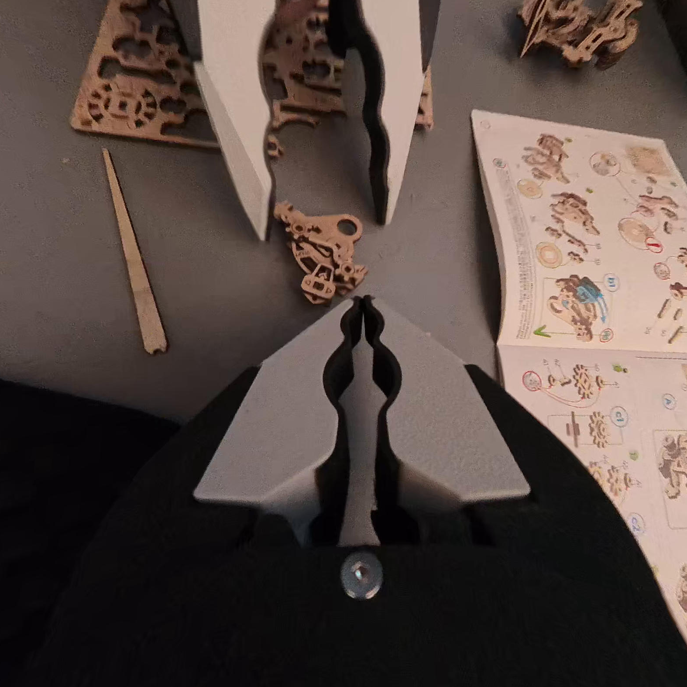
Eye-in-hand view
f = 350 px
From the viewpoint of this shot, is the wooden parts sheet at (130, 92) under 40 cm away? Yes
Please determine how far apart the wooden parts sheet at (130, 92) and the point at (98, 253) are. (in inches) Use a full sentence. Between the wooden parts sheet at (130, 92) and the point at (98, 253), the distance is 3.5 in.
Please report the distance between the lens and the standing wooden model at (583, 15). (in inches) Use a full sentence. Measured from the camera, the standing wooden model at (583, 15) is 8.4 in away.
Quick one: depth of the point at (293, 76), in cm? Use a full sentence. In this image, the depth of the point at (293, 76) is roughly 19.7 cm.
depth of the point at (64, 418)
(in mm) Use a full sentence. The estimated depth of the point at (64, 418) from the camera is 133 mm.
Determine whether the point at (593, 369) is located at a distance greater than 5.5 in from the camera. Yes
